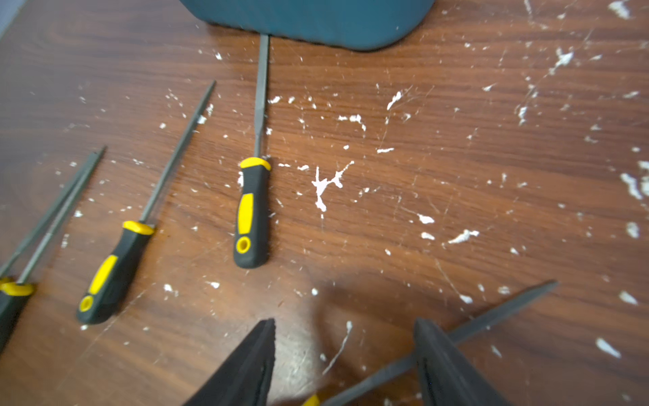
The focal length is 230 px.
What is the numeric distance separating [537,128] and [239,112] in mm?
184

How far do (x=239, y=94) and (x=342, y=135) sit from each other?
9.4cm

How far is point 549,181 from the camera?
0.107 meters

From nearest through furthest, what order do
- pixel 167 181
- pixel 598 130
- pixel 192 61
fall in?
pixel 598 130, pixel 167 181, pixel 192 61

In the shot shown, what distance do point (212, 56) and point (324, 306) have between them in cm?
21.4

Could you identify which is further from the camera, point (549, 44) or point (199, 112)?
point (199, 112)

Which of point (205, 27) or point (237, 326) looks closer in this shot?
point (237, 326)

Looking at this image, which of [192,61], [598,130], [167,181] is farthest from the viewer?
[192,61]

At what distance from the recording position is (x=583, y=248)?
0.317ft

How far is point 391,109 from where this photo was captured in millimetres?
139

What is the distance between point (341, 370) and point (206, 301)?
0.086m

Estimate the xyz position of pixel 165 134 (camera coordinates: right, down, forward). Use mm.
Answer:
(-135, -53, 188)

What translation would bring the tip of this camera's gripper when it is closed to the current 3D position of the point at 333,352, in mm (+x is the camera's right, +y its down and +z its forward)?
(1, 17, 15)

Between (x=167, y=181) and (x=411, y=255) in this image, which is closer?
(x=411, y=255)

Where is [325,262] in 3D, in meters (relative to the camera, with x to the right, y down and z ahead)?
(-0.002, 0.030, 0.124)

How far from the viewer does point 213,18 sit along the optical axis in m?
0.193

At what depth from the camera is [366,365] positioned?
0.105 meters

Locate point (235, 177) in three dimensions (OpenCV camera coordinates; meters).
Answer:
(-0.065, -0.017, 0.156)

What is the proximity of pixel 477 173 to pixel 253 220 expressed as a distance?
0.121 m

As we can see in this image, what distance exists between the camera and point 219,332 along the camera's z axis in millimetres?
128

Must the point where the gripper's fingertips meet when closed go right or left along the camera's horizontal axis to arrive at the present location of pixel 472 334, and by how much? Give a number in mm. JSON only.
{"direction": "right", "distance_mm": 61}

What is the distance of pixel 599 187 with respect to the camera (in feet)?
0.331

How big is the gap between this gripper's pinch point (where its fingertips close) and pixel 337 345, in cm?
2.1

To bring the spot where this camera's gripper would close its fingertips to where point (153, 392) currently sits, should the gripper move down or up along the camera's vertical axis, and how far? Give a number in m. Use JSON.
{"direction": "down", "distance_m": 0.049}

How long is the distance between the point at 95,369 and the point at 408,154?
0.228 m

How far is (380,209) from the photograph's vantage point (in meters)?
0.124

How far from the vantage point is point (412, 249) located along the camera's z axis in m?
0.114
